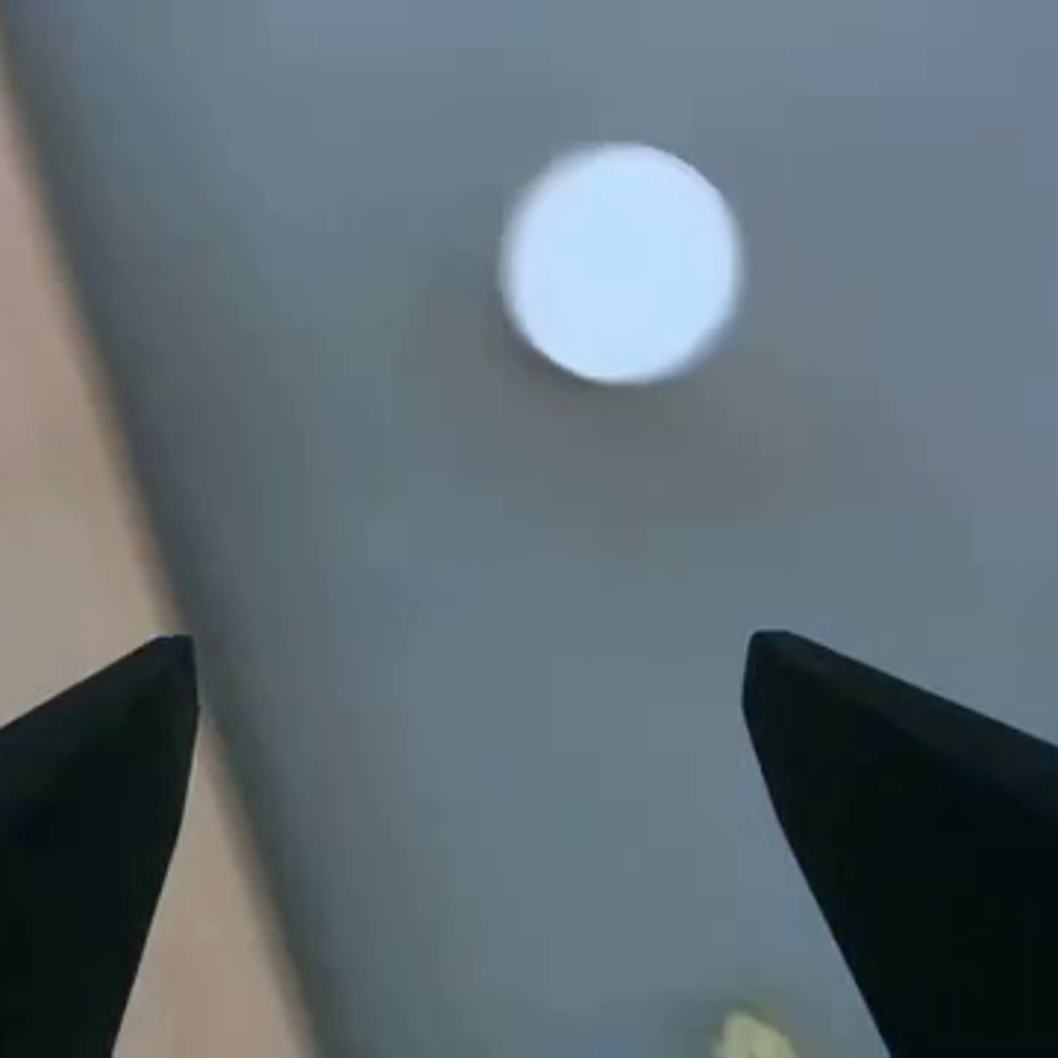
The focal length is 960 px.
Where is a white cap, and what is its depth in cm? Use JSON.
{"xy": [624, 263], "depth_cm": 18.4}
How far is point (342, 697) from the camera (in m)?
0.27
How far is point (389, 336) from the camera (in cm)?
25.7
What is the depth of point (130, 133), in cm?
25.6
